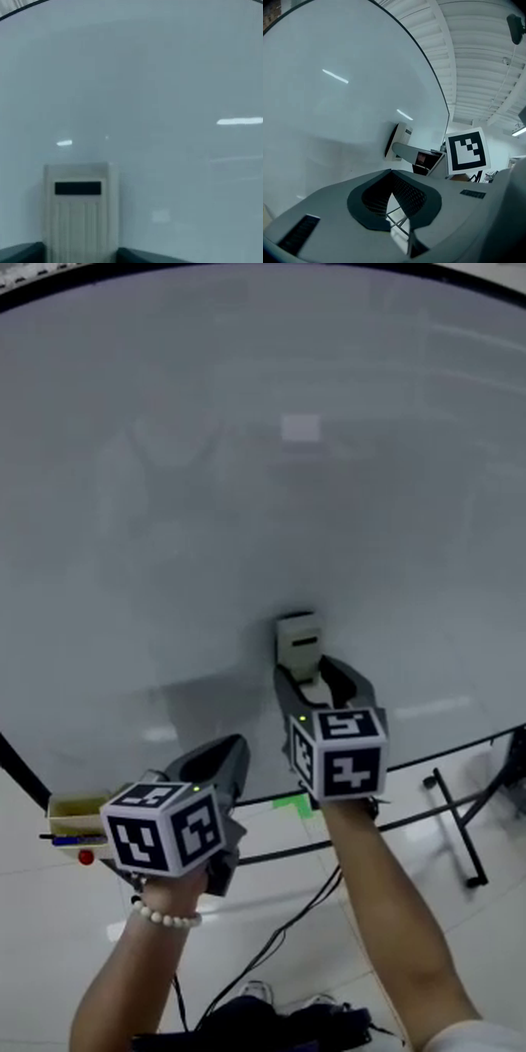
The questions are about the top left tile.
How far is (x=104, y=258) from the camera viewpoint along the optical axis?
0.240ft

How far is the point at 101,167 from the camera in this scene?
95mm

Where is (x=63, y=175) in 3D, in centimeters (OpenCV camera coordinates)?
(-4.2, 2.7, 8.7)

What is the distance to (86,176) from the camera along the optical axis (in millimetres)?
90

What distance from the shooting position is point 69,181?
8.6cm

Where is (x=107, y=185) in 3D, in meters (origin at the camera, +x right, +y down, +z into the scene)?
(-0.014, 0.033, 0.090)

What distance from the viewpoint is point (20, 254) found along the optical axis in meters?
0.047

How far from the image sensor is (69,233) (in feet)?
0.243

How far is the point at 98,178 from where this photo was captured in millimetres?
91

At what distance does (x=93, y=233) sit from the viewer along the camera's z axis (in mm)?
77

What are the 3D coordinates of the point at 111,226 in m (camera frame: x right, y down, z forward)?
(-0.009, 0.057, 0.081)

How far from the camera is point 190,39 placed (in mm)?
221
